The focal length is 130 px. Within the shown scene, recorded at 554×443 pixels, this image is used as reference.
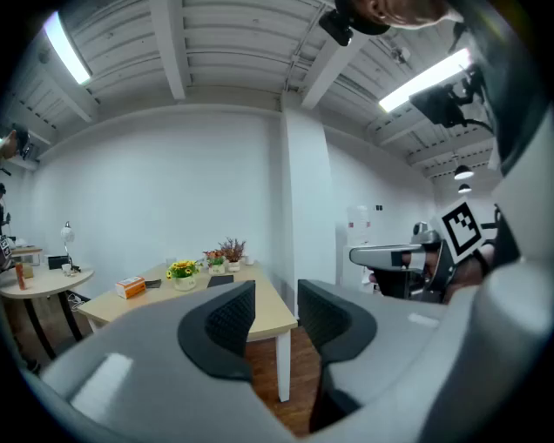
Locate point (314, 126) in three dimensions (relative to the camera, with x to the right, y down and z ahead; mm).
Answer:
(489, -1227, 1439)

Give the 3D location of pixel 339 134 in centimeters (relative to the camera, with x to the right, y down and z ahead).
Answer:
(104.8, -146.6, 184.3)

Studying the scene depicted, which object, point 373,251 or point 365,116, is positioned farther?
point 365,116

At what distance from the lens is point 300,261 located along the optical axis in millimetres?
1262

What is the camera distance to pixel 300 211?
1293 mm

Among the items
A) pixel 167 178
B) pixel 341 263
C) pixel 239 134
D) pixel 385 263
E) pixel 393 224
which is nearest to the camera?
pixel 385 263

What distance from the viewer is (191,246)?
1212 millimetres

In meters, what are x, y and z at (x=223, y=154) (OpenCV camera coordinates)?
(-0.612, -0.766, 1.341)

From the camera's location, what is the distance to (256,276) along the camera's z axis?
3.002ft

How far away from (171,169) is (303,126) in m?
1.630

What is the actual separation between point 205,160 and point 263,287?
1407mm

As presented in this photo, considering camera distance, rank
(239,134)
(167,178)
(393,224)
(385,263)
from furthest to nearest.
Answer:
(393,224) → (239,134) → (167,178) → (385,263)

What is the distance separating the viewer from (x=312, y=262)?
1.297m

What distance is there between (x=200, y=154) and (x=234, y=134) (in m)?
0.476

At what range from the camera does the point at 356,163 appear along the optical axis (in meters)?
1.929

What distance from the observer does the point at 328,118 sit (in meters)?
1.726

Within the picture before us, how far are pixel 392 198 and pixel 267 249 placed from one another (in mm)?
2734

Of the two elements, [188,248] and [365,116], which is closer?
[188,248]

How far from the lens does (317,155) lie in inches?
55.30

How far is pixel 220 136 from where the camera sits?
1334 mm

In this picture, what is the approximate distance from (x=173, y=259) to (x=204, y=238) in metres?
0.461

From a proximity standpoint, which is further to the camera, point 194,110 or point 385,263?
point 194,110

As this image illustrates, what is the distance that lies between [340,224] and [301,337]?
4.982 feet
